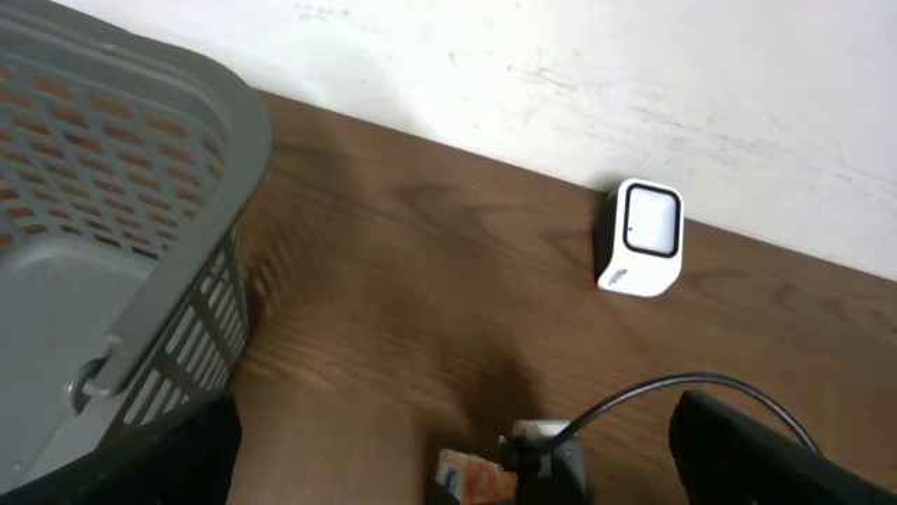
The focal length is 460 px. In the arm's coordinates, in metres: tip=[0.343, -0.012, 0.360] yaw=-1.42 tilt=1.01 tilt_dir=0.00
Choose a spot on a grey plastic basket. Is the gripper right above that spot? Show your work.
Grey plastic basket: pixel (135, 133)
Going straight down, the gripper lands at: (352, 496)
Error right in the image ≈ -0.184 m
Error up in the image ≈ 0.209 m
Image right, in the arm's axes = (cos(yaw), sin(yaw)) = (cos(-1.42), sin(-1.42)) = (0.150, -0.989)
Image up, in the arm's axes = (-sin(yaw), cos(yaw)) = (0.989, 0.150)
Move = error right * image right + error up * image up = -0.184 * (0.150, -0.989) + 0.209 * (0.989, 0.150) = (0.179, 0.213) m
New position = tip + move = (0.343, -0.012) + (0.179, 0.213) = (0.522, 0.201) m
Length of the move = sqrt(0.179^2 + 0.213^2) = 0.278 m
Lined up (within 0.02 m)? 0.278 >= 0.02, so no
